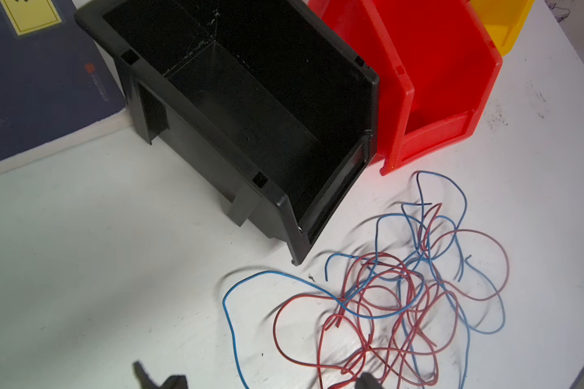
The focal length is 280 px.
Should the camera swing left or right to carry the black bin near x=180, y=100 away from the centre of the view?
right
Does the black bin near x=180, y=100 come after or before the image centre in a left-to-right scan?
before
